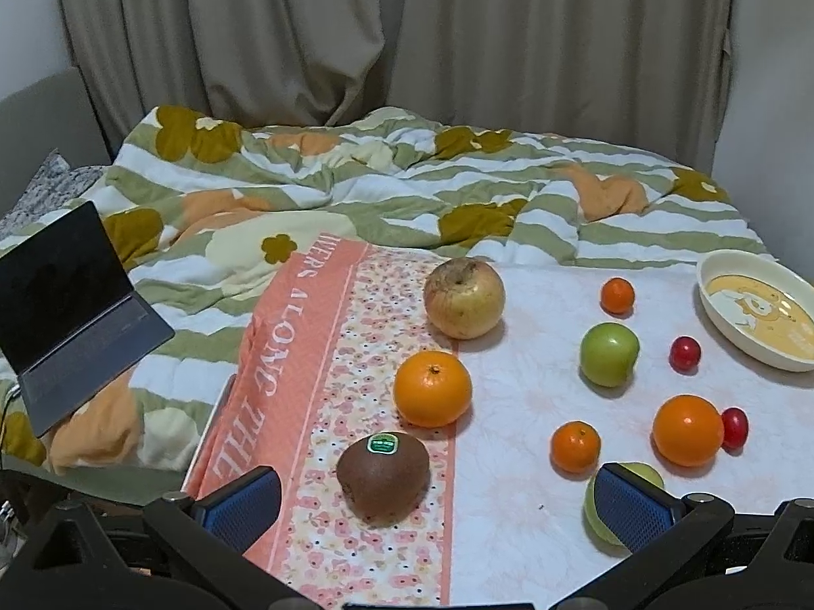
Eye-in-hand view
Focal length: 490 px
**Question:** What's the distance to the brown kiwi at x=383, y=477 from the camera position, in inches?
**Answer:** Close to 11.8 inches.

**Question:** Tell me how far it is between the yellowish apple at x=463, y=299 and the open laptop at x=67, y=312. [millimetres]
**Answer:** Just about 766 millimetres.

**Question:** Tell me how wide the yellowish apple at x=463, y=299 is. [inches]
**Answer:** Around 2.7 inches across.

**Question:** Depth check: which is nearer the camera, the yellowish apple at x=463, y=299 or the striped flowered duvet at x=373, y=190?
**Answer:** The yellowish apple is closer to the camera.

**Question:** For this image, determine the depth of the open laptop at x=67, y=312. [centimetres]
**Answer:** It's roughly 70.9 centimetres from the lens.

